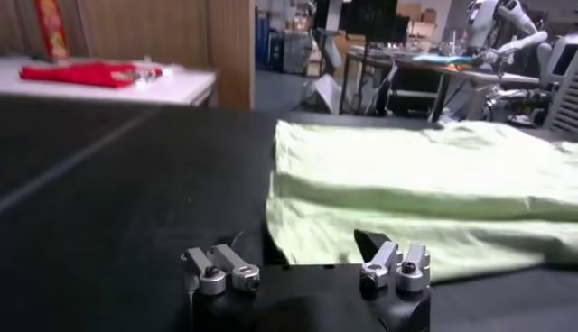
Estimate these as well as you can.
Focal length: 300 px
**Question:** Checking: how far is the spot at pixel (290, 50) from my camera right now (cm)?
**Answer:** 604.9cm.

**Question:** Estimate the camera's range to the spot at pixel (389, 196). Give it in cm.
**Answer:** The camera is 30.2cm from the spot at pixel (389, 196).

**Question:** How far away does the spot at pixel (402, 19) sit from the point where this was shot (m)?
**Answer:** Looks like 3.669m.

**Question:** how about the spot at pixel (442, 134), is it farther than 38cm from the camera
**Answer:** yep

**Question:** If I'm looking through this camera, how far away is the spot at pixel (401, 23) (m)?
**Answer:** 3.683m, roughly.

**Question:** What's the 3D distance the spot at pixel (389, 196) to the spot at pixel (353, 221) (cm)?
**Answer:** approx 5.1cm

